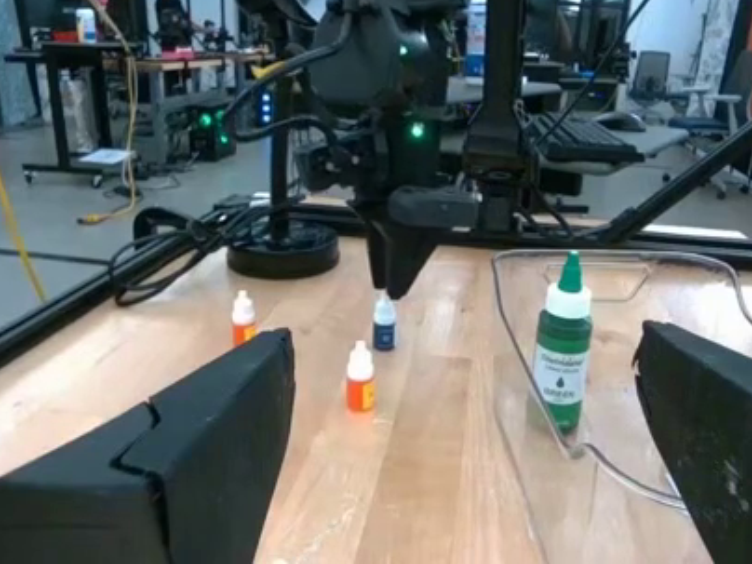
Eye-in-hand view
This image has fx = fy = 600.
After turning the printed photo 180 degrees, which side of the tiny bottle near (360, 371) is the green-tipped bottle near (563, 328) on, right or left? left
If the tiny bottle near (360, 371) and the green-tipped bottle near (563, 328) traded places, would the green-tipped bottle near (563, 328) end up to the right or left of the tiny bottle near (360, 371)? left
